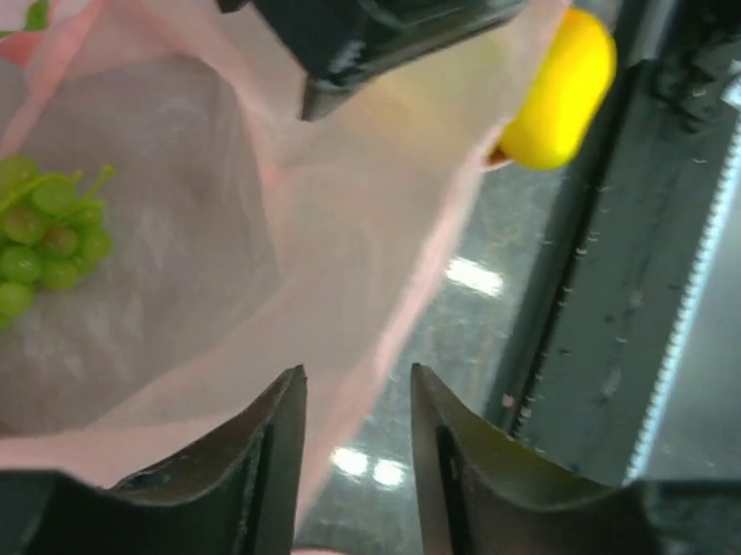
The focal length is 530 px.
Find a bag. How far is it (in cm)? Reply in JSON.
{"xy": [281, 242], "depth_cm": 34.9}
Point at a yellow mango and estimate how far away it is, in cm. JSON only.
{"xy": [540, 140], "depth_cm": 32.4}
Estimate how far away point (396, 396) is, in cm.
37.7
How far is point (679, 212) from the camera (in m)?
0.44
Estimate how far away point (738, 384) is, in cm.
47.3
